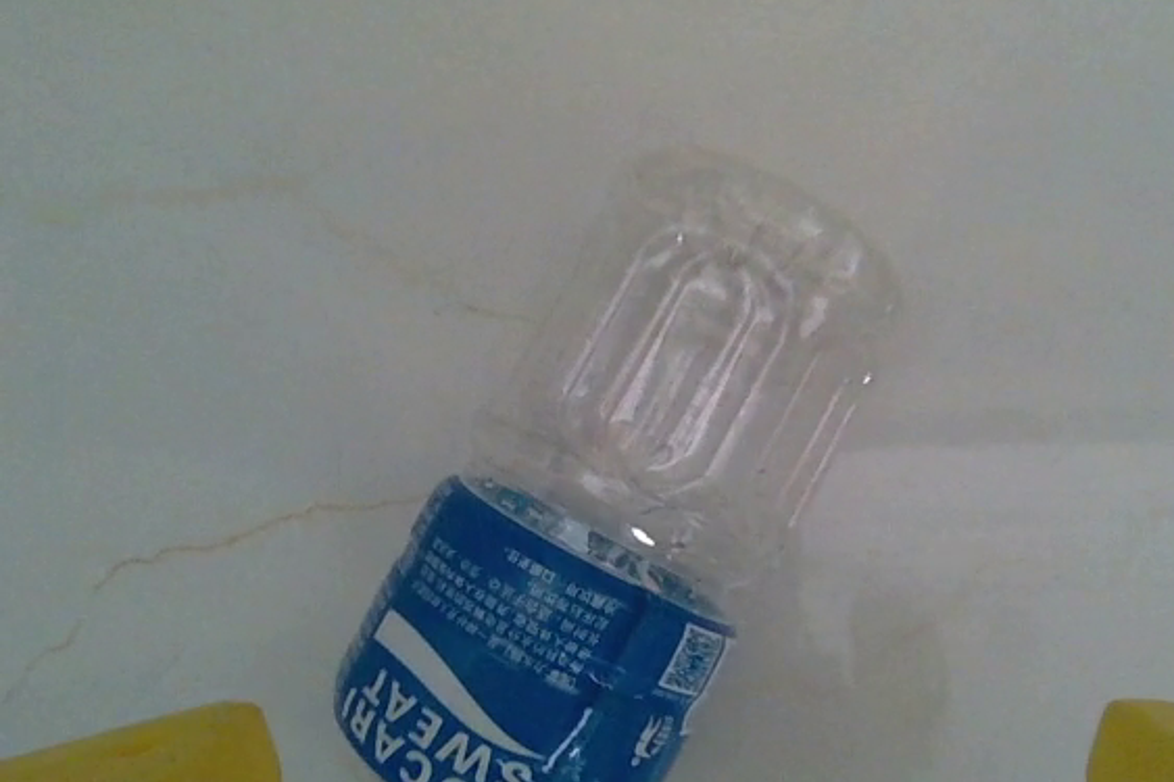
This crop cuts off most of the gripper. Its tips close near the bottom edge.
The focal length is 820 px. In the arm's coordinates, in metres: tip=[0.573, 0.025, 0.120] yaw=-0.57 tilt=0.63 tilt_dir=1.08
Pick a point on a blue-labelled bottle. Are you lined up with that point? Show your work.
Blue-labelled bottle: pixel (553, 743)
Going straight down, the gripper lands at: (697, 694)
Offset right in the image ≈ -0.021 m
Offset up in the image ≈ -0.005 m
Image right, in the arm's axes = (cos(yaw), sin(yaw)) = (cos(-0.57), sin(-0.57)) = (0.842, -0.540)
Image up, in the arm's axes = (-sin(yaw), cos(yaw)) = (0.540, 0.842)
Move = offset right × image right + offset up × image up = -0.021 × (0.842, -0.540) + (-0.005) × (0.540, 0.842) = (-0.020, 0.007) m
New position = tip + move = (0.573, 0.025) + (-0.020, 0.007) = (0.553, 0.032) m
Distance to move = √((-0.020)² + 0.007²) = 0.021 m
Lined up (within 0.02 m)? 0.021 ≥ 0.02, so no
